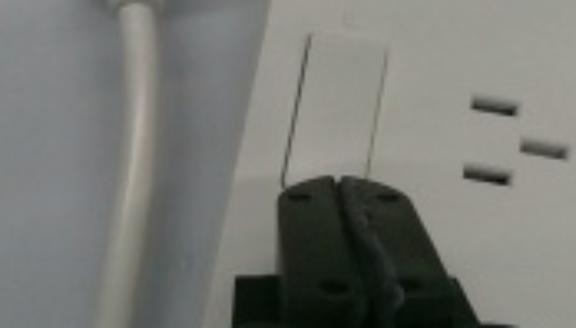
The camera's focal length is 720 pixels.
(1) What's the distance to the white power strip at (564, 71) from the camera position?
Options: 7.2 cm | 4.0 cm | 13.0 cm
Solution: 13.0 cm
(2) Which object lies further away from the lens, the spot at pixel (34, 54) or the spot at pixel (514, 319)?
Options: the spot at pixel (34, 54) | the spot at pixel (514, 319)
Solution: the spot at pixel (34, 54)
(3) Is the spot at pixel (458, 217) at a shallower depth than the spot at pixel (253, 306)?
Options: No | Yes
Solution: No
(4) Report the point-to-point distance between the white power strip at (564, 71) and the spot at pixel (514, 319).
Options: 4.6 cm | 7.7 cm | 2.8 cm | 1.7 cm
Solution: 4.6 cm
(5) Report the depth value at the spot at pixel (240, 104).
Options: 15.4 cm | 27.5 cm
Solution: 15.4 cm
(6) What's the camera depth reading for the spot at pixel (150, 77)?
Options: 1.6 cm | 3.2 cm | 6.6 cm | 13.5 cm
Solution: 13.5 cm
